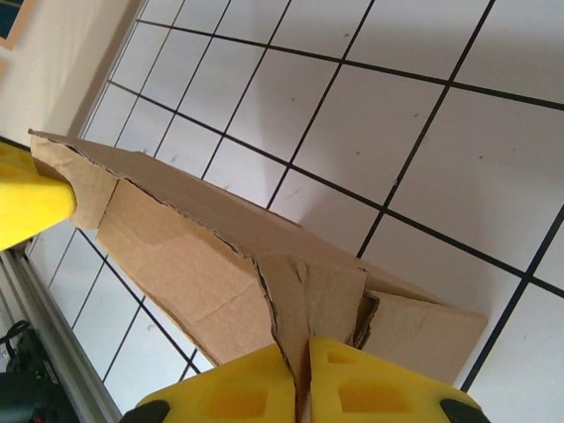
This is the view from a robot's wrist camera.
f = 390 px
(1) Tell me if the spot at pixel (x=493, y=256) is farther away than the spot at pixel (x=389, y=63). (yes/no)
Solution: no
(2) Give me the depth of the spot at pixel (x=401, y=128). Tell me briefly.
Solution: About 0.287 m.
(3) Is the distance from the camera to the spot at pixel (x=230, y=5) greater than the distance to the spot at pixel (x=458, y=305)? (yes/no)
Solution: yes
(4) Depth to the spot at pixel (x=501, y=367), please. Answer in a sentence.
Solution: Its depth is about 0.213 m.
